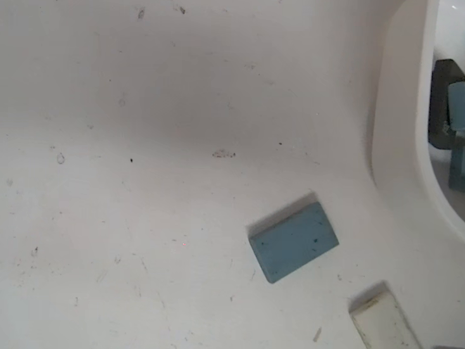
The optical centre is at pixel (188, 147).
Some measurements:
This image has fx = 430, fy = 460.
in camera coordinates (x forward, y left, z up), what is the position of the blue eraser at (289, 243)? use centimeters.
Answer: 23.3, -5.6, -5.1
